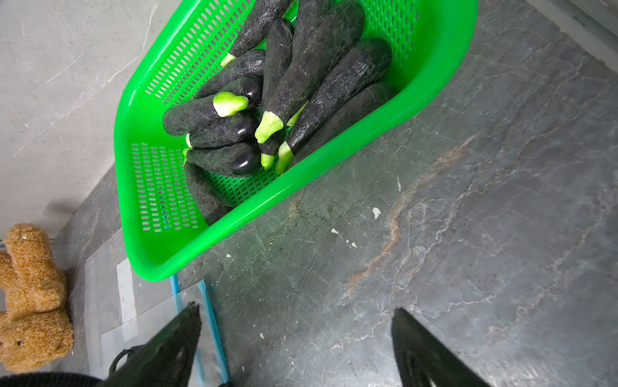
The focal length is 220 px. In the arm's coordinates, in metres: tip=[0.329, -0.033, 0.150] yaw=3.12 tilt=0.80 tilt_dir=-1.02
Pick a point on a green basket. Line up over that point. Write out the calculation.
Green basket: at (444, 67)
Spot straight below the gripper: (367, 273)
Gap right in the image ≈ 0.068 m
Gap up in the image ≈ 0.118 m
Image right, in the arm's axes = (cos(yaw), sin(yaw)) = (cos(3.12), sin(3.12)) = (-1.000, 0.022)
Image up, in the arm's axes = (-sin(yaw), cos(yaw)) = (-0.022, -1.000)
Move = gap right * image right + gap up * image up = 0.068 * (-1.000, 0.022) + 0.118 * (-0.022, -1.000) = (-0.071, -0.117) m
Goal = tip + move = (0.329, -0.033) + (-0.071, -0.117) = (0.258, -0.150) m
Distance to move = sqrt((-0.071)^2 + (-0.117)^2) = 0.137 m
Lined up already (within 0.02 m)? 0.137 >= 0.02, so no
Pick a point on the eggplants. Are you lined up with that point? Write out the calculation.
Eggplants: at (318, 76)
Spot straight below the gripper: (367, 273)
Gap right in the image ≈ -0.026 m
Gap up in the image ≈ 0.176 m
Image right, in the arm's axes = (cos(yaw), sin(yaw)) = (cos(3.12), sin(3.12)) = (-1.000, 0.022)
Image up, in the arm's axes = (-sin(yaw), cos(yaw)) = (-0.022, -1.000)
Move = gap right * image right + gap up * image up = -0.026 * (-1.000, 0.022) + 0.176 * (-0.022, -1.000) = (0.022, -0.177) m
Goal = tip + move = (0.329, -0.033) + (0.022, -0.177) = (0.351, -0.210) m
Distance to move = sqrt(0.022^2 + (-0.177)^2) = 0.178 m
Lined up (within 0.02 m)? 0.178 >= 0.02, so no
